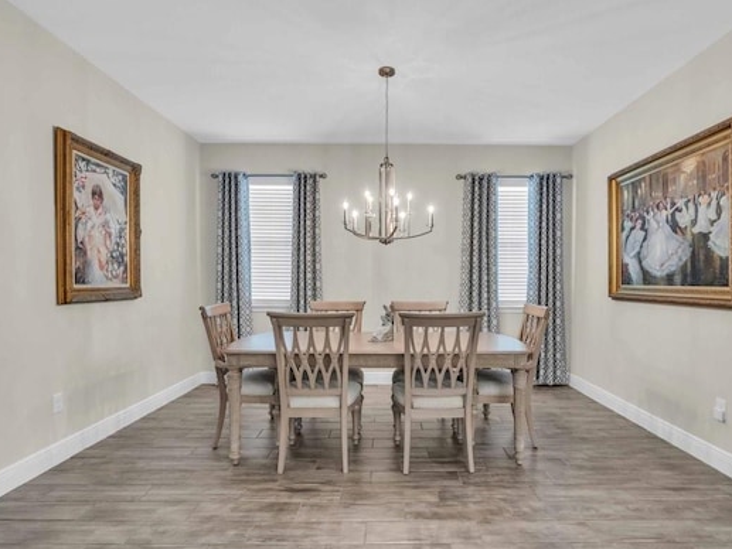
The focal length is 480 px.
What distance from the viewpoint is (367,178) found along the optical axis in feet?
17.8

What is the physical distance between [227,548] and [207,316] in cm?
155

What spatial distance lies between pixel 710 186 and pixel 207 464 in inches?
147

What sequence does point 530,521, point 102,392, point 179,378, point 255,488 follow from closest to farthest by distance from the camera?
point 530,521
point 255,488
point 102,392
point 179,378

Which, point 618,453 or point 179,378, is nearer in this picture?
point 618,453

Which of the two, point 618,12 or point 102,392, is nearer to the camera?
point 618,12

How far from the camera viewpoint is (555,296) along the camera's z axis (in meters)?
5.27

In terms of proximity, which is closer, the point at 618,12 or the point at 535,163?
the point at 618,12

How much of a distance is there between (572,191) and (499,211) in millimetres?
849

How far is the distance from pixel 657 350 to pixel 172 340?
4357 mm

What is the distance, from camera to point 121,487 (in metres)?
2.85

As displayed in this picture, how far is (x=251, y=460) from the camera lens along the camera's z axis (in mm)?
3230

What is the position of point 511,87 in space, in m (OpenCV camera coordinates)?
(1.16, -1.49, 3.74)

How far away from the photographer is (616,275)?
423 centimetres

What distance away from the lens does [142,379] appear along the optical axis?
428cm

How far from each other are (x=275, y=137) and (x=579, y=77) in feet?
10.3

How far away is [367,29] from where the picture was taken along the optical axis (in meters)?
2.91

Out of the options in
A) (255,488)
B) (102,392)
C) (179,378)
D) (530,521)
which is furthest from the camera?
(179,378)

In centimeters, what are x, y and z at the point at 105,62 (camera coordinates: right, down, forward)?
(-186, -152, 351)

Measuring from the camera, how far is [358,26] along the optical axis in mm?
2876

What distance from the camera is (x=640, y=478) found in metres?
2.82

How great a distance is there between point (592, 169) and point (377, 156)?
2309mm

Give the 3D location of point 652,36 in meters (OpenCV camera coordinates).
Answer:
(1.80, -1.50, 2.90)
